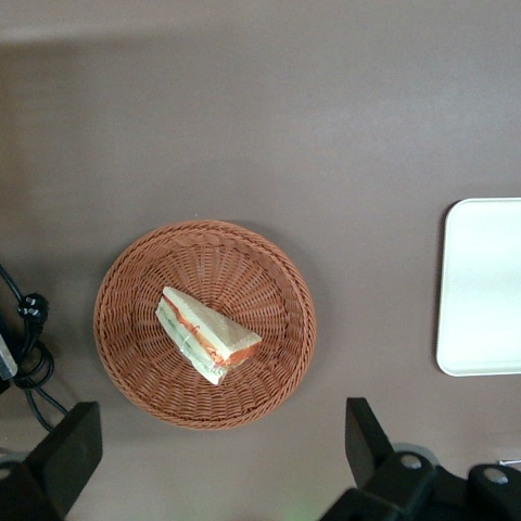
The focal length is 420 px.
**Question:** If the camera image were accidentally flipped horizontally twice, which side of the gripper would the sandwich be on, left or right?
**Answer:** Left

**Question:** In a 180-degree rotated copy of this photo, is the gripper to the left of the sandwich?
**Answer:** Yes

